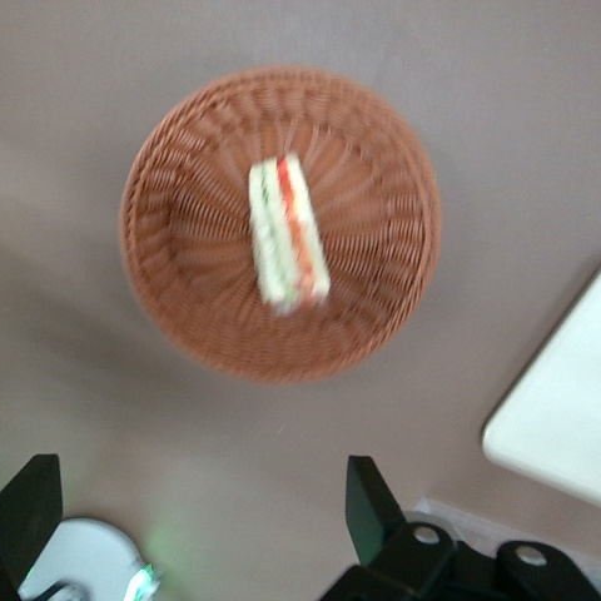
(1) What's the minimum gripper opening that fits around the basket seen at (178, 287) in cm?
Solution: 28.8 cm
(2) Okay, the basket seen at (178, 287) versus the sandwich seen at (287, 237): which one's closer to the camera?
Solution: the sandwich
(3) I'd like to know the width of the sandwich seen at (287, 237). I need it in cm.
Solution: 5.4 cm
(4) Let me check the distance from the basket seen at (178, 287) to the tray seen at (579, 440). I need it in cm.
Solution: 49.1 cm
